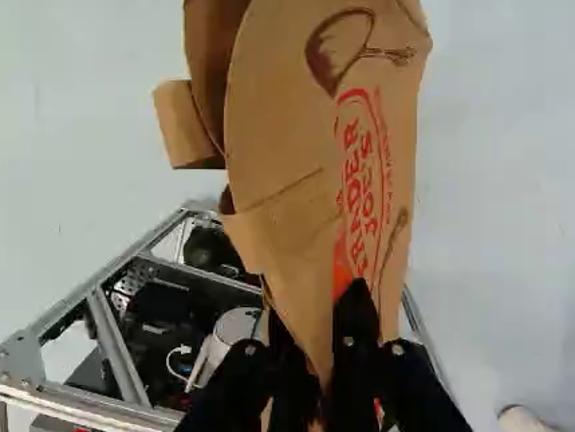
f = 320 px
Where along the depth axis is the point at column 133, row 0, counting from the camera? In millimetres, please.
698 millimeters
Which is closest to the camera between the point at column 574, row 404 and the point at column 440, row 101?
the point at column 440, row 101
Find the difference in distance from the camera, the point at column 12, row 205 versus the point at column 555, row 31. In millimetres, please.
295 millimeters
Estimate, in the real 3D scene, the distance from the point at column 12, row 205 to the point at column 499, row 387. In millimetres, please.
1498 millimeters
Distance from the point at column 133, row 0 to the point at column 555, row 31? In millimetres, please.
894 millimeters
